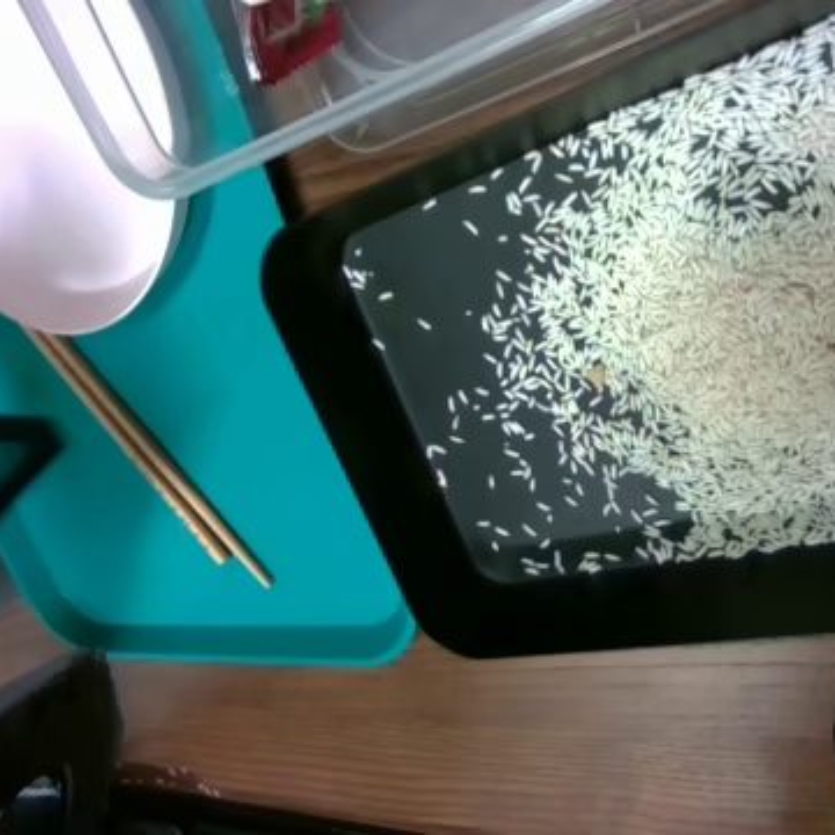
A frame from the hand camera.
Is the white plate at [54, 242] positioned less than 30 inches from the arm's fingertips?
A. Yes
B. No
A
